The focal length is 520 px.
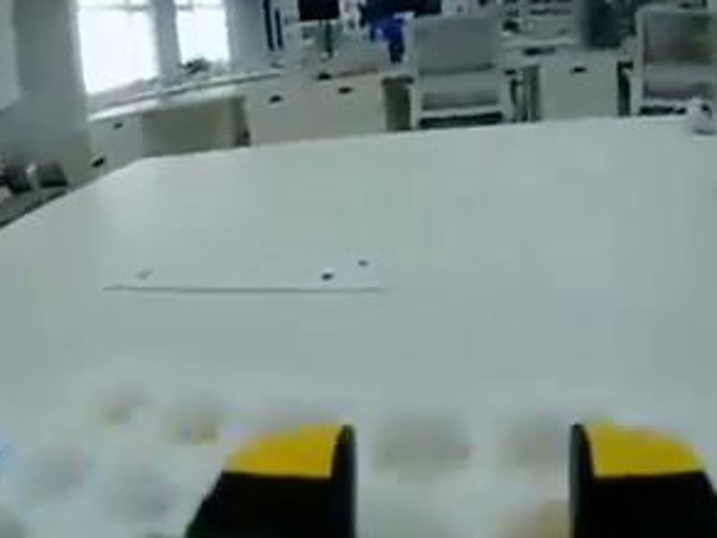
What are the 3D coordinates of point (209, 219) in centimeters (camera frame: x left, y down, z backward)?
(18.8, -5.6, -62.9)

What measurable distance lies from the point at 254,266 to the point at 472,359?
0.246 metres

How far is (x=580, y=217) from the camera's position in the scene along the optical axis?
1.483 ft

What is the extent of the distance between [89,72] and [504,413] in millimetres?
5753

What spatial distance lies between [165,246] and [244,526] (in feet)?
1.726

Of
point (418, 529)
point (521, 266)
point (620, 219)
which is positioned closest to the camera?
point (418, 529)

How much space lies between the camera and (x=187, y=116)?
3284 millimetres

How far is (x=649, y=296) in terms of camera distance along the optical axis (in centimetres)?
30.6

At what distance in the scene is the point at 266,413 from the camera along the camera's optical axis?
0.235m

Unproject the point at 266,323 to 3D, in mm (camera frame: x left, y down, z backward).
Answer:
(67, 40, -371)

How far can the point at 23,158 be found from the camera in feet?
11.293

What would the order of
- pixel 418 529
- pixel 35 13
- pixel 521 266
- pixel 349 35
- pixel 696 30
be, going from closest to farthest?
1. pixel 418 529
2. pixel 521 266
3. pixel 696 30
4. pixel 35 13
5. pixel 349 35

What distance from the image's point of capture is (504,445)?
190 millimetres

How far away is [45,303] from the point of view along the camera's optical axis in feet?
1.487

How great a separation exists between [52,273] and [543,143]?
710mm

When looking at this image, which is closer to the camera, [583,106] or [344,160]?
[344,160]

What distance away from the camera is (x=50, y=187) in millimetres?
2161

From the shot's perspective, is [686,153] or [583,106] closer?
[686,153]

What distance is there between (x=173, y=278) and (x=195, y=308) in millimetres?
75

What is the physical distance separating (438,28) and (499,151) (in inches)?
69.55

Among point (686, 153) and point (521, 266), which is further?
point (686, 153)

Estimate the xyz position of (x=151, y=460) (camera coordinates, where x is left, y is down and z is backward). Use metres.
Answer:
(0.096, 0.088, -0.209)

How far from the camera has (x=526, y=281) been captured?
361mm
